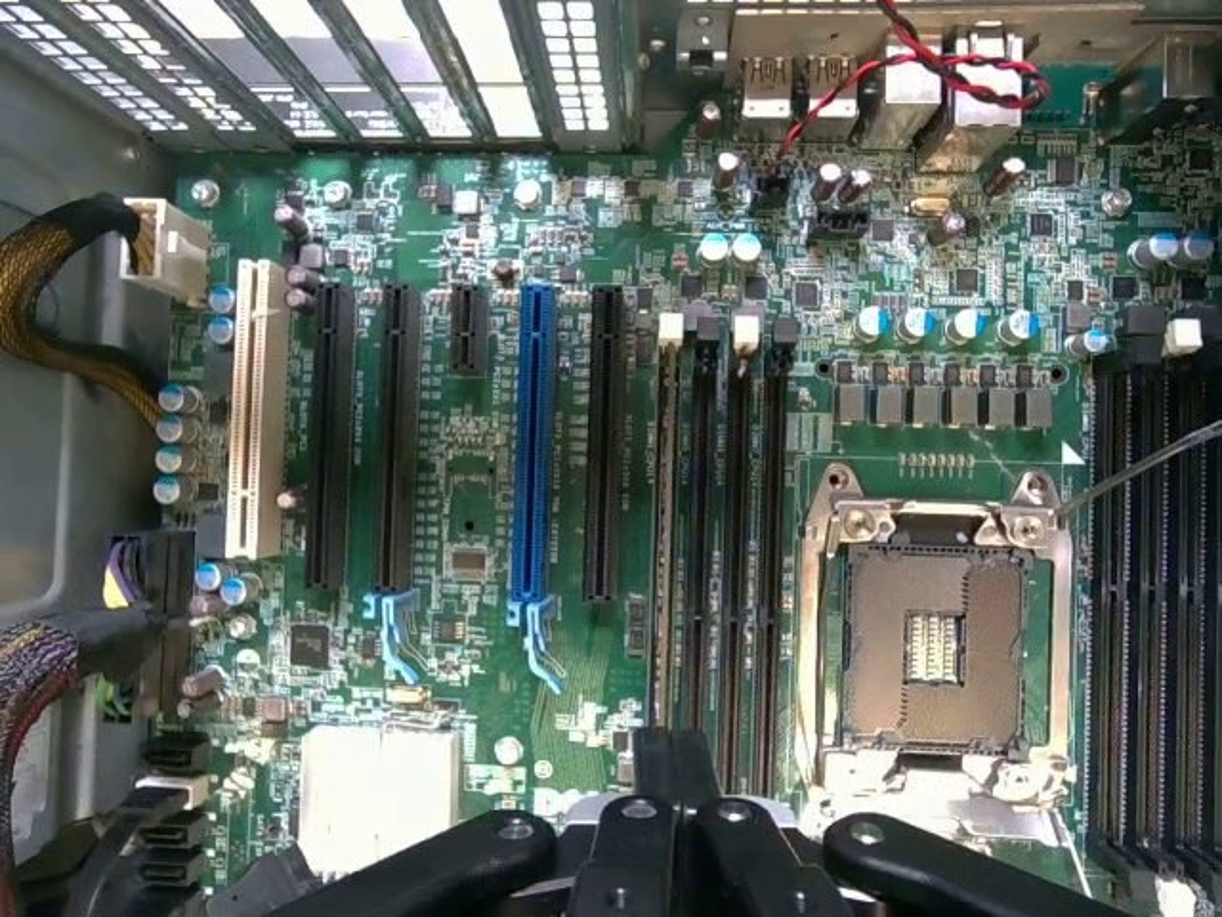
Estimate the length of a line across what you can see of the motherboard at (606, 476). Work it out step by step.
Actual size ≈ 27.1 cm
Edges: (166, 474), (1090, 480)
Size in pixels = √((1090 - 166)² + (480 - 474)²) = 924 px
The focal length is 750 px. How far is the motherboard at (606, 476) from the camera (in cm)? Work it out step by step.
Depth = focal length × actual size / size in pixels = 750 × 27.1 / 924 = 22.0 cm
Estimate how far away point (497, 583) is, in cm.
22.3
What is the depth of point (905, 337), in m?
0.21
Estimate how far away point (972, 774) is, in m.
0.21
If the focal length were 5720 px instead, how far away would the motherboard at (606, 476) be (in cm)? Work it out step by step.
Depth = focal length × actual size / size in pixels = 5720 × 27.1 / 924 = 167.8 cm
